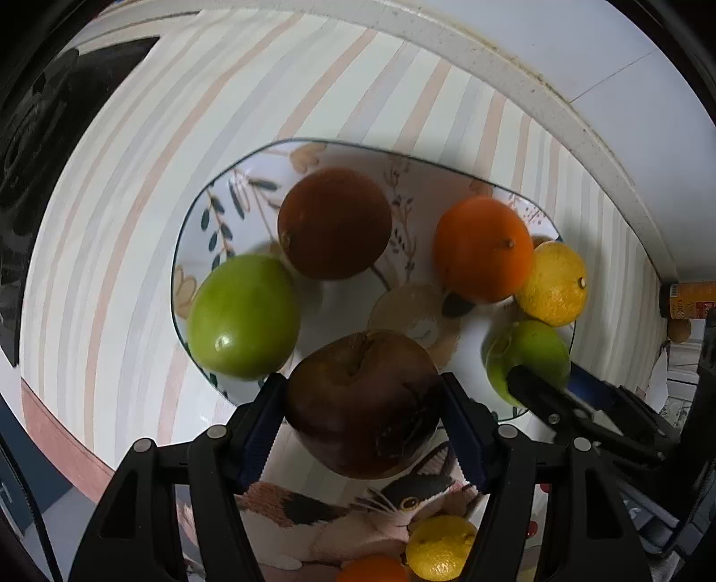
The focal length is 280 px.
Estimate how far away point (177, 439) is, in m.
0.14
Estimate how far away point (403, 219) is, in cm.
16.4
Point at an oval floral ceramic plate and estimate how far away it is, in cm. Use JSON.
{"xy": [229, 219], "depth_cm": 13.8}
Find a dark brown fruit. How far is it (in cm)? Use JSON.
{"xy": [334, 219], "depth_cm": 10.8}
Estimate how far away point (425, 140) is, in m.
0.18
